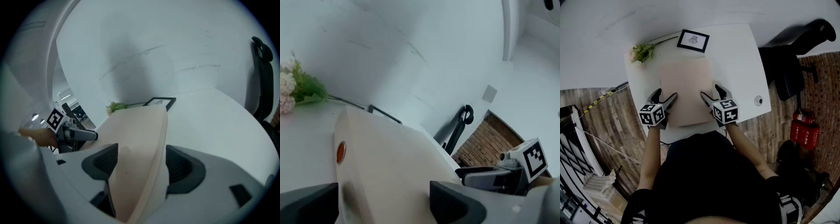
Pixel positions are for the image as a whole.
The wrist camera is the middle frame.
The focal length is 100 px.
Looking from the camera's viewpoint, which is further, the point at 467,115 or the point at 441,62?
the point at 467,115

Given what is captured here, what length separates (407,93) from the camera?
19.86 inches

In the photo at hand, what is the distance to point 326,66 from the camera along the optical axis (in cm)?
21.6

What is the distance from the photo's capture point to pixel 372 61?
313 millimetres

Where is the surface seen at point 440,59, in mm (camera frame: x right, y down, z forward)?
(110, -262, 532)

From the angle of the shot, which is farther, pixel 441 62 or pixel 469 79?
pixel 469 79

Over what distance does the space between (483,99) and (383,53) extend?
160.6 cm

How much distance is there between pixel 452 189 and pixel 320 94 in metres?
0.298

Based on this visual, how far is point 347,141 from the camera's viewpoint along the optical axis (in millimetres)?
89

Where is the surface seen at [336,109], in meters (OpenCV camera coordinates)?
(-0.217, -0.016, 0.224)

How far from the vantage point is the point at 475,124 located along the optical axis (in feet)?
5.170

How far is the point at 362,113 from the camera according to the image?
132 mm

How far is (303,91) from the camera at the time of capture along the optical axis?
13.9 cm

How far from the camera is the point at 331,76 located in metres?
0.238

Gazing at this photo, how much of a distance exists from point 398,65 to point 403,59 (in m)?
0.030

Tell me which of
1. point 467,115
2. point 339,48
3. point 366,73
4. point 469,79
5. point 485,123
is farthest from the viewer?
point 485,123

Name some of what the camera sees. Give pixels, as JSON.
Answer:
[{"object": "flowers", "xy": [285, 89]}]

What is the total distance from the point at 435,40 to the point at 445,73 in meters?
0.224
